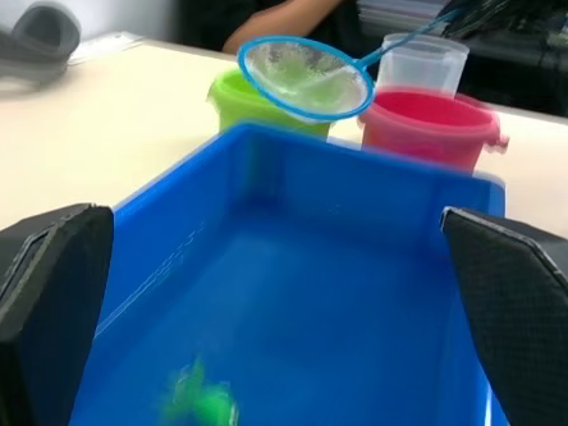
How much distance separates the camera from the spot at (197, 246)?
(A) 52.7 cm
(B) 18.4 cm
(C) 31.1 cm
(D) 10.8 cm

C

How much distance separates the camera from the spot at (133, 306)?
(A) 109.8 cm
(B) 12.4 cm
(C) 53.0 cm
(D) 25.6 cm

D

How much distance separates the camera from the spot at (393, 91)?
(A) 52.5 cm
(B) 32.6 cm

B

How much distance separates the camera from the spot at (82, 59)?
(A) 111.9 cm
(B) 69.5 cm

B

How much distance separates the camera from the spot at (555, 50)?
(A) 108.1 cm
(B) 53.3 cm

A

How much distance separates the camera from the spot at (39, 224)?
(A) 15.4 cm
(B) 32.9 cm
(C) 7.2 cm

C

